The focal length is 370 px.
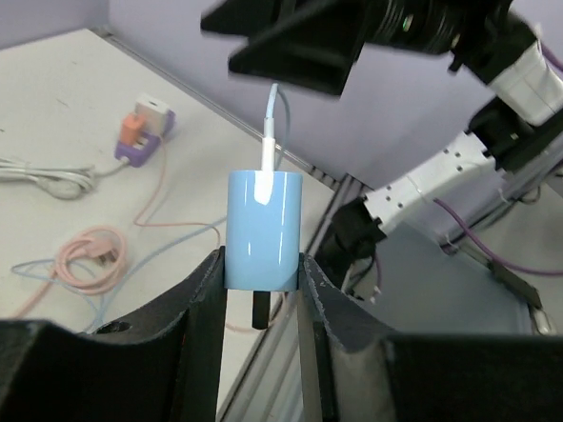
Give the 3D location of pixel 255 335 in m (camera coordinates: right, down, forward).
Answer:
(-0.039, 0.188, 0.559)

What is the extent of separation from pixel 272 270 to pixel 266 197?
26mm

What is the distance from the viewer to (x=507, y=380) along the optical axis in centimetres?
3.1

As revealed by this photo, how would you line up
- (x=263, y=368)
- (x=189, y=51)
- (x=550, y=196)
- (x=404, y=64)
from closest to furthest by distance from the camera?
(x=263, y=368) < (x=404, y=64) < (x=550, y=196) < (x=189, y=51)

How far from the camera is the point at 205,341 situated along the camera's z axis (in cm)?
9.2

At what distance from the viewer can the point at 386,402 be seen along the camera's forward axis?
3.5cm

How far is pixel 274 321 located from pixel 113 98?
550 millimetres

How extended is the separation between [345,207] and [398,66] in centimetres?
33.1

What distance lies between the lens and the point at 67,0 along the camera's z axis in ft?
2.579

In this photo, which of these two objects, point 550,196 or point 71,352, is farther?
point 550,196

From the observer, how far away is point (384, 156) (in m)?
0.866

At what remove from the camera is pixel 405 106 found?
0.782 m

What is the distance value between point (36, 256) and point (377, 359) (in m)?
0.572

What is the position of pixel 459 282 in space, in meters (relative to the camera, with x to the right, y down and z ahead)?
(0.410, 0.164, 0.853)

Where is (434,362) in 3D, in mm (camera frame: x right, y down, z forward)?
(13, 13, 32)

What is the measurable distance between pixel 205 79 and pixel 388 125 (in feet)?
1.495

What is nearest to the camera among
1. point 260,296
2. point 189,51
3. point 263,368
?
point 260,296

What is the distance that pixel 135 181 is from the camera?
0.648 m

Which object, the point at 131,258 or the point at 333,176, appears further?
the point at 333,176

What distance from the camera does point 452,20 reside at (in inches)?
11.85

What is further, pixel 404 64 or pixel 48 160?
pixel 404 64

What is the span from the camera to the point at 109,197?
0.603 metres

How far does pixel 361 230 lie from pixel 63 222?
1.483 ft
